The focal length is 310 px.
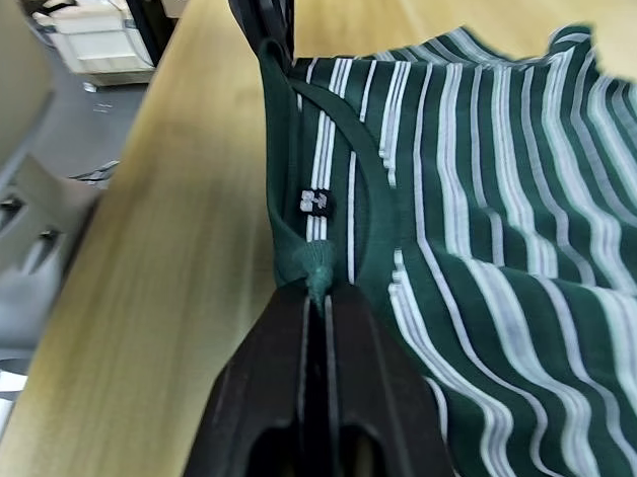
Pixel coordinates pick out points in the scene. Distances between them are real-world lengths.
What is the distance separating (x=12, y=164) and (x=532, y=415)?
8.77 inches

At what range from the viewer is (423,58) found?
246 millimetres

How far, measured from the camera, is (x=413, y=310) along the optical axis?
0.422 ft

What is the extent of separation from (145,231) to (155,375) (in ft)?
0.267

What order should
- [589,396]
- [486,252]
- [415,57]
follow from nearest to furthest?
1. [589,396]
2. [486,252]
3. [415,57]

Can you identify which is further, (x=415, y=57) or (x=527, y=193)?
(x=415, y=57)

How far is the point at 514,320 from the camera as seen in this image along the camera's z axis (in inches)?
4.92

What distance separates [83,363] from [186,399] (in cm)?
5.3

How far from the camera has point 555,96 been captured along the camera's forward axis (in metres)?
0.214

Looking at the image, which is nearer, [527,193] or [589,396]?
[589,396]

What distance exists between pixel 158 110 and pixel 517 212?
251 mm

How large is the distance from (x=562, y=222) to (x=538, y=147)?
59 millimetres

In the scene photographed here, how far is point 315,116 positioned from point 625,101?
0.698 ft

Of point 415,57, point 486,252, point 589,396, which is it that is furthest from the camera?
point 415,57

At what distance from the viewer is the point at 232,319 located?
5.72 inches

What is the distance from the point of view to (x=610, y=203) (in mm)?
166

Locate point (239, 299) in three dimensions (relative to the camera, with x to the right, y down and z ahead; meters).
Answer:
(-0.039, 0.030, 0.151)

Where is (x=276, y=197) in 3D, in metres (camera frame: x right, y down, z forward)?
(-0.020, -0.019, 0.147)

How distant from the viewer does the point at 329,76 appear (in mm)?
208

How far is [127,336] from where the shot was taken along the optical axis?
142 mm

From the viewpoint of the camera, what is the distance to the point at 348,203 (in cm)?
16.0

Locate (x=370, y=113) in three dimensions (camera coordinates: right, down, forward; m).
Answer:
(0.032, -0.077, 0.196)
